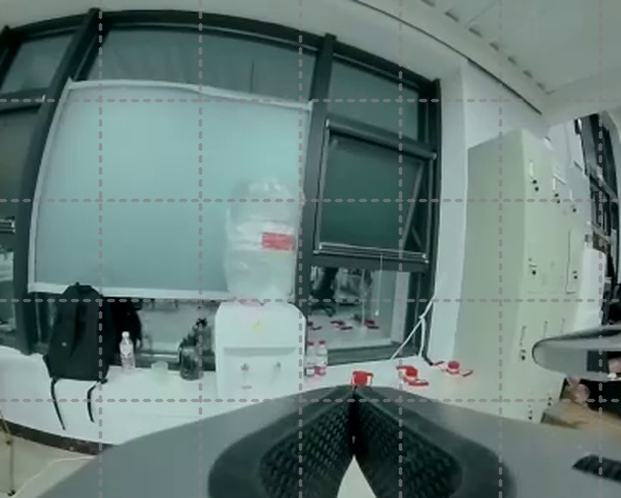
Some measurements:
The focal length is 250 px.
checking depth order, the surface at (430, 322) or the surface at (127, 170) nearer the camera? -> the surface at (127, 170)
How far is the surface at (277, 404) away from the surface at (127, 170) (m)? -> 1.64 metres
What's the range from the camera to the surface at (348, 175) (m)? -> 1.58 metres
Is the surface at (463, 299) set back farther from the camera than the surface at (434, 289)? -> no
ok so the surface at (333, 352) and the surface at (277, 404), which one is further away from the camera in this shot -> the surface at (333, 352)
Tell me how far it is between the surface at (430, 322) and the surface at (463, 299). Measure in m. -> 0.35 metres
